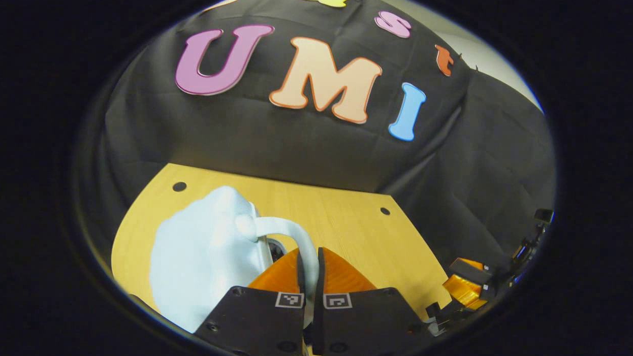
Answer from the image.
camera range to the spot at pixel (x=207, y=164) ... 54cm
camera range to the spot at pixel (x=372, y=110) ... 54cm
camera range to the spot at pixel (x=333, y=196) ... 70cm
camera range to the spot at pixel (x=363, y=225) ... 58cm
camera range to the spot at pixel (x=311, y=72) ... 40cm
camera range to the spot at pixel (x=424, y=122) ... 61cm
